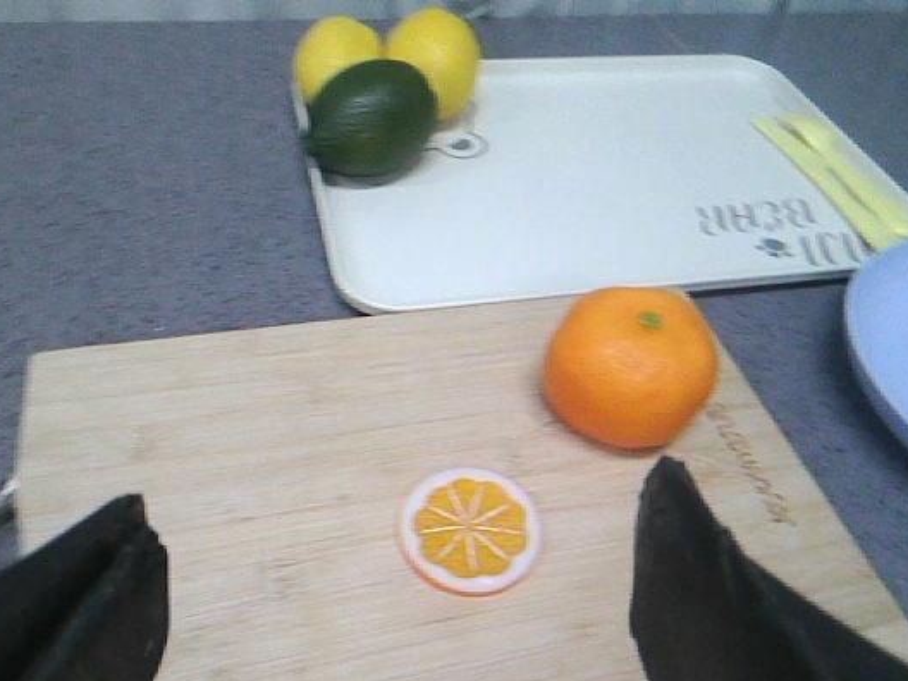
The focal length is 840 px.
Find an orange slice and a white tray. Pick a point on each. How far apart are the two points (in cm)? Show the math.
Orange slice: at (472, 525), depth: about 33.5 cm
White tray: at (588, 172), depth: about 55.1 cm
Difference in the image plane: about 21.1 cm
Depth difference = 55.1 - 33.5 = 21.6 cm
Distance = sqrt(difference in the image plane^2 + depth difference^2) = sqrt(21.1^2 + 21.6^2) = 30.2 cm
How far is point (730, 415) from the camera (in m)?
0.39
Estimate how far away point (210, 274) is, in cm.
45.0
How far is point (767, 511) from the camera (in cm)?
35.6
